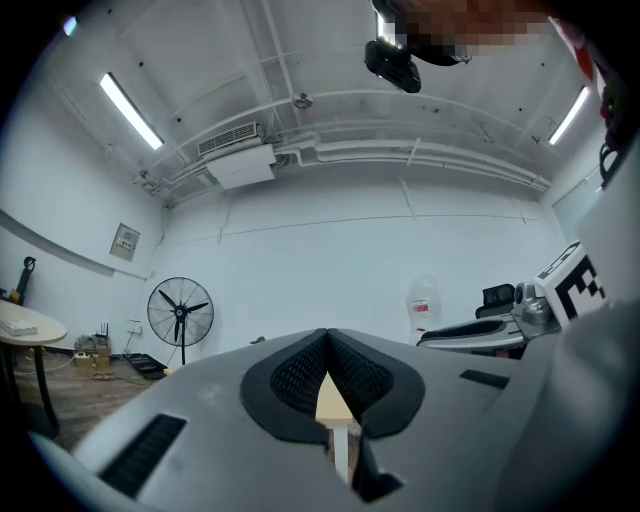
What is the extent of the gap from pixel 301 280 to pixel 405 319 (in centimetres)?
111.5

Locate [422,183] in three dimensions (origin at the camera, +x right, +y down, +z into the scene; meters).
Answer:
(1.436, -1.041, 1.827)

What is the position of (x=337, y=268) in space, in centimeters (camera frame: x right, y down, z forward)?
(15.2, 13.5, 155.2)

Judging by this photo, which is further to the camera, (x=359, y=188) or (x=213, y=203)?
(x=213, y=203)

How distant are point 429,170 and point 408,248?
151.8 centimetres

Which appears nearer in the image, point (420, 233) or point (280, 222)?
point (420, 233)

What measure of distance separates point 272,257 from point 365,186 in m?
1.51

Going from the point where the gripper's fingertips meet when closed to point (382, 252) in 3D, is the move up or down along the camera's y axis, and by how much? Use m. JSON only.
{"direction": "up", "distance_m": 0.086}

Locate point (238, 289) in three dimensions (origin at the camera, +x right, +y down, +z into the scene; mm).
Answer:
(-976, 395, 1594)

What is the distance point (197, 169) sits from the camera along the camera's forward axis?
5.648 feet

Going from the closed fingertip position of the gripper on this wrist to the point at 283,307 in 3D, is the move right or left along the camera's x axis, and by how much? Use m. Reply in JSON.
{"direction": "left", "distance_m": 0.411}

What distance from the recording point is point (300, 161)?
5.215 ft

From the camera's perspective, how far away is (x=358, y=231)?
1.67 m

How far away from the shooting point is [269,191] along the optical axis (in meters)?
2.07

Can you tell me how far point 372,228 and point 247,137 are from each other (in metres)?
1.74

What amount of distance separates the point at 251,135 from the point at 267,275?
5.147 feet

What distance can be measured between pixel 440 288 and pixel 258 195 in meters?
2.63

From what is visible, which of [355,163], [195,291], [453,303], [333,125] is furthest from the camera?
[355,163]

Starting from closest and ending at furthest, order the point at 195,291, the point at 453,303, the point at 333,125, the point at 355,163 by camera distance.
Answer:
the point at 453,303 < the point at 195,291 < the point at 333,125 < the point at 355,163

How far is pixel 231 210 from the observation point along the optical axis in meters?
2.04

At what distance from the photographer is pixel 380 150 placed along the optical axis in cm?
151.2

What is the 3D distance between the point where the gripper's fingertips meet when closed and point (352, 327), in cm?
140.4

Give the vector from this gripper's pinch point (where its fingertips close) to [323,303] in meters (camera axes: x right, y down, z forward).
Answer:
(-0.002, 0.420, 1.336)

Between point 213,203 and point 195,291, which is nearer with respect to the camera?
point 195,291

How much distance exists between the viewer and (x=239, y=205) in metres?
2.06

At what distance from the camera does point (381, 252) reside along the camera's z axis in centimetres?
155.5

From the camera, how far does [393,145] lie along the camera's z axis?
1364mm
